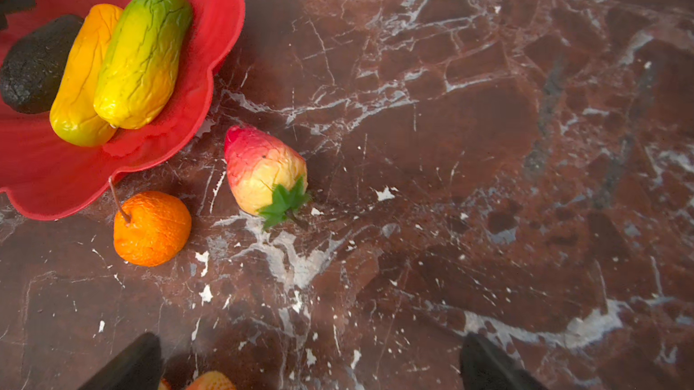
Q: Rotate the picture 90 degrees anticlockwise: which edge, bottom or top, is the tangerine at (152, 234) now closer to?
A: Bottom
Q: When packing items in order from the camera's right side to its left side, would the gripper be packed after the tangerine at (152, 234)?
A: No
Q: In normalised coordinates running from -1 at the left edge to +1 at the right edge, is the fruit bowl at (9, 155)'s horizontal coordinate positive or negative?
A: Negative
